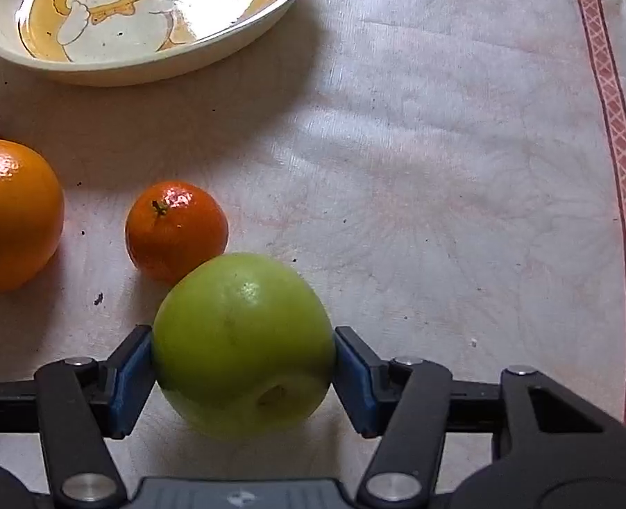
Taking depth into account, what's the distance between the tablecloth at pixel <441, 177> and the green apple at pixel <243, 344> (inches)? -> 5.3 inches
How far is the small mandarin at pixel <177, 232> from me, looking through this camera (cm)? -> 17.1 centimeters
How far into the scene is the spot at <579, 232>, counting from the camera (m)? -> 0.209 meters
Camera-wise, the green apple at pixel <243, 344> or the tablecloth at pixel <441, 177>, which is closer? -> the green apple
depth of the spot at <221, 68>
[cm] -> 23.8 centimeters
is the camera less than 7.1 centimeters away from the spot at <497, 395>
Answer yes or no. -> no
